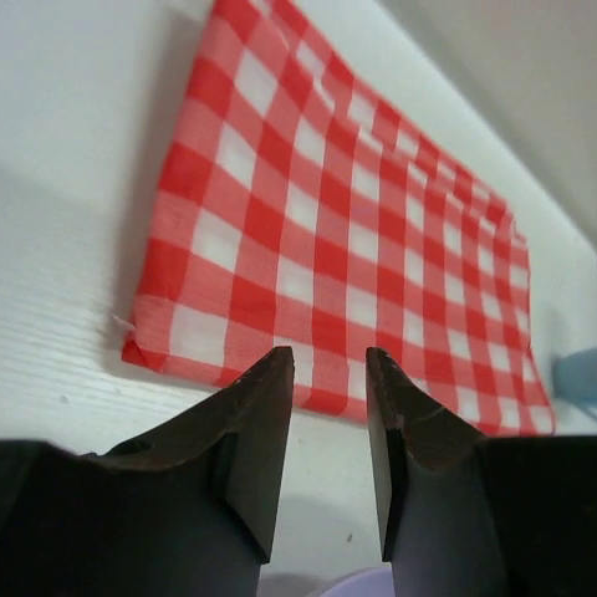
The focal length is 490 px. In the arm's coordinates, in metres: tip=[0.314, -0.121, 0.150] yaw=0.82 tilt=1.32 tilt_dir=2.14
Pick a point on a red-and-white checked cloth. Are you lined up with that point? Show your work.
Red-and-white checked cloth: pixel (317, 229)
Where the gripper would land, going straight down: (144, 404)
Offset right in the picture ≈ 0.100 m
Offset up in the picture ≈ 0.130 m
Picture right, in the arm's axes = (cos(yaw), sin(yaw)) = (cos(0.82), sin(0.82)) = (0.682, 0.731)
Picture up, in the arm's axes = (-sin(yaw), cos(yaw)) = (-0.731, 0.682)
Move = offset right * picture right + offset up * picture up = 0.100 * (0.682, 0.731) + 0.130 * (-0.731, 0.682) = (-0.027, 0.162) m
Target = tip + move = (0.314, -0.121) + (-0.027, 0.162) = (0.287, 0.041) m
Length of the move = sqrt((-0.027)^2 + 0.162^2) = 0.164 m
Lined up (within 0.02 m)? 0.164 >= 0.02, so no
